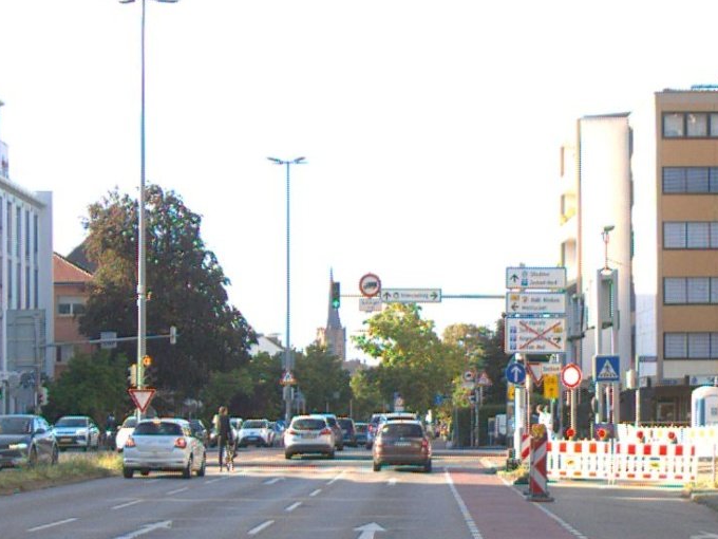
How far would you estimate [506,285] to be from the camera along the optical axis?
2146 inches

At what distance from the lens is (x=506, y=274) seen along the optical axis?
54127mm

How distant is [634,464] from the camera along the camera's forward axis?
141 feet

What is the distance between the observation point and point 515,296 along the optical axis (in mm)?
54492
